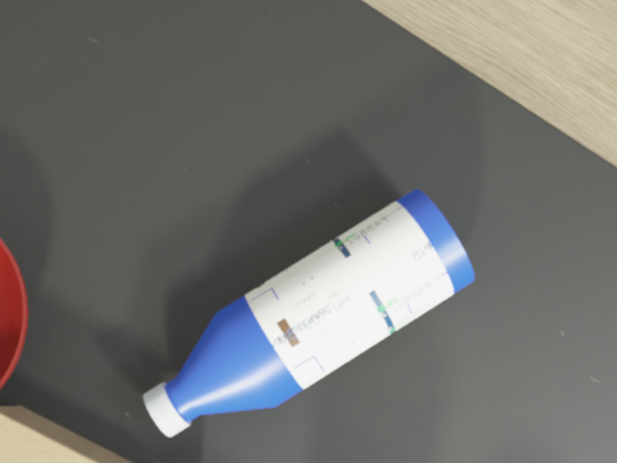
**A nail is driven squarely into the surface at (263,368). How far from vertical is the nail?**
approx. 23 deg

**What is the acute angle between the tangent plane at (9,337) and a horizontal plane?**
approx. 38 deg

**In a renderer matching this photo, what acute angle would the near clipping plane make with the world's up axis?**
approx. 78 deg

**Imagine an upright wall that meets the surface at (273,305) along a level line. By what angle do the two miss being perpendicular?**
approx. 27 deg

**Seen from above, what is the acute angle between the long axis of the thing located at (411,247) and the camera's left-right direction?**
approx. 32 deg

